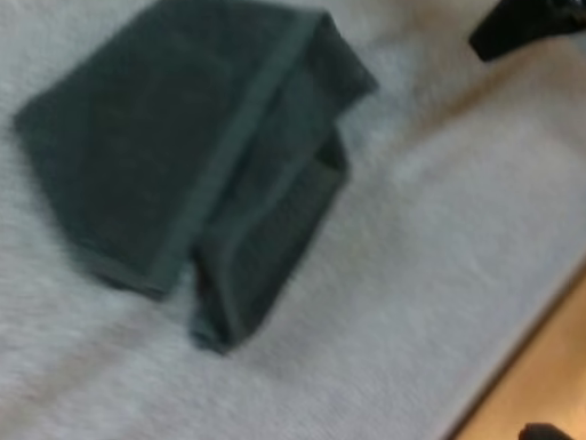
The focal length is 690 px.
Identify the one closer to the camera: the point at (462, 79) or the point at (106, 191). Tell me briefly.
The point at (106, 191) is closer to the camera.

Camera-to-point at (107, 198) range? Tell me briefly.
Its depth is about 33.0cm.

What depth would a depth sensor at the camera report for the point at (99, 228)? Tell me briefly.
Somewhere near 32.6cm.

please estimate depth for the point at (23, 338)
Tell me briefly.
30.9cm, roughly.

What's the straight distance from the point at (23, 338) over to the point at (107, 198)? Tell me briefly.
Estimated: 7.3cm.

